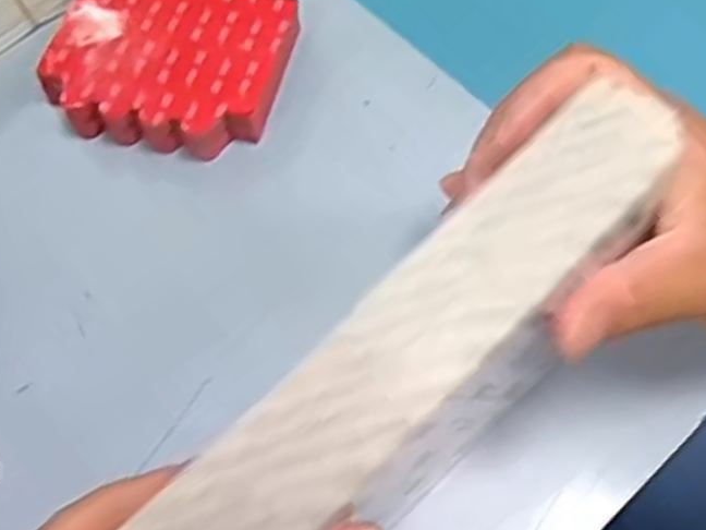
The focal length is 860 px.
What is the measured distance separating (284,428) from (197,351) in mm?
166

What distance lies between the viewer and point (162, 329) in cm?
37.8

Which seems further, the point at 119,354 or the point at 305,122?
the point at 305,122

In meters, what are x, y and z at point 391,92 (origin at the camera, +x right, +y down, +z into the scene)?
(0.019, -0.085, 0.423)

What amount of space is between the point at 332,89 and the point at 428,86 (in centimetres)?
4.7

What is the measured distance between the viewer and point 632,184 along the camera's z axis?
24.4cm

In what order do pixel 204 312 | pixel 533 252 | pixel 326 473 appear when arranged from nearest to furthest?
pixel 326 473 < pixel 533 252 < pixel 204 312

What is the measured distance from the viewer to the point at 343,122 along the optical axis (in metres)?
0.42

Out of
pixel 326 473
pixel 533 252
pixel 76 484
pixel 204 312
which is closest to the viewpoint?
pixel 326 473

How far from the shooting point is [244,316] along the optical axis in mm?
386

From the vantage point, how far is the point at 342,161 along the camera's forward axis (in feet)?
1.36

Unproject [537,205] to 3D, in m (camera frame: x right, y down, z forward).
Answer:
(0.053, -0.017, 0.247)

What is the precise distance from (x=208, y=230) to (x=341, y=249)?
0.06 metres

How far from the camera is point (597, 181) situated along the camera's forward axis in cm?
24.6

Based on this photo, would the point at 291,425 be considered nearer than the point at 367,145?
Yes

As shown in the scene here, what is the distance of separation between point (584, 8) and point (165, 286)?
1.97 metres

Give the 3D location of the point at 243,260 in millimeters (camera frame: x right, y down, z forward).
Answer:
(-50, -2, 397)

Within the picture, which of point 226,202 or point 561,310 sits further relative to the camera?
point 226,202

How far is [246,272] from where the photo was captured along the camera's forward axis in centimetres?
39.5

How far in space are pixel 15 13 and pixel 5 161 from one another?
7.8 cm

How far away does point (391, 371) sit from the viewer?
0.22 m

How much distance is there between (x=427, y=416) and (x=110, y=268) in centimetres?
21.4

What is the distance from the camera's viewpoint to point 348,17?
17.13 inches
